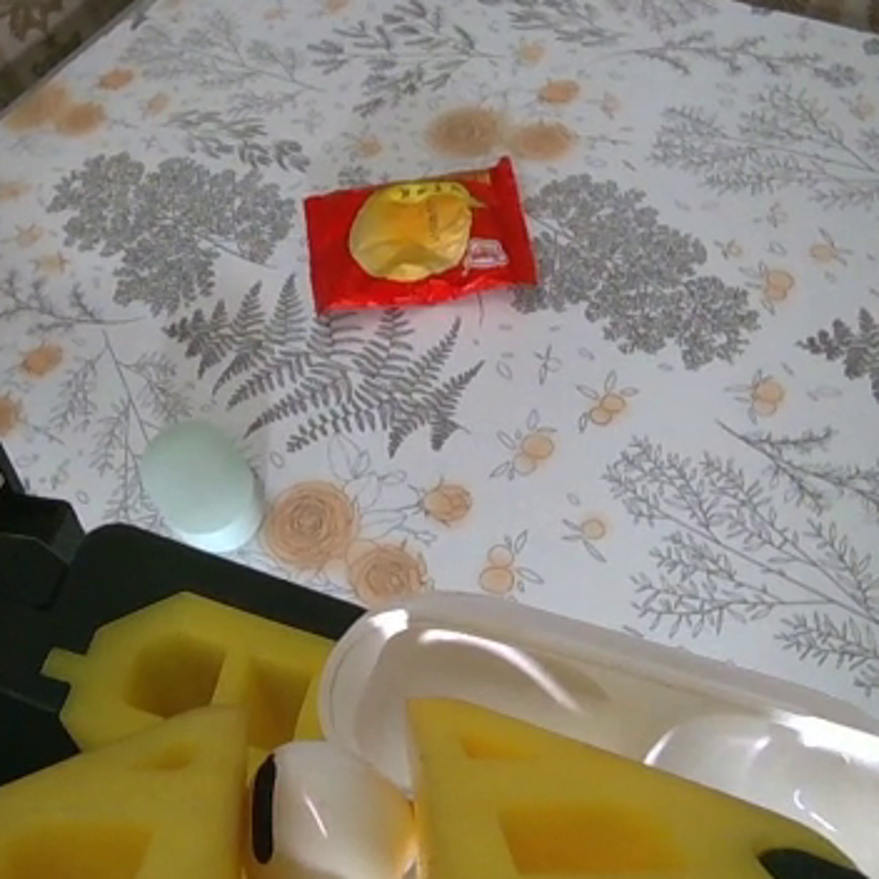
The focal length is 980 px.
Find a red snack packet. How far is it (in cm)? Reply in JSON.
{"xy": [425, 240], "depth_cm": 46.0}
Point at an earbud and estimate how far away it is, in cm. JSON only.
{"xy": [333, 852], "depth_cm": 8.3}
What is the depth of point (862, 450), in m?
0.37
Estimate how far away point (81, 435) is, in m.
0.46
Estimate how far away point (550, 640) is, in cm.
9.0
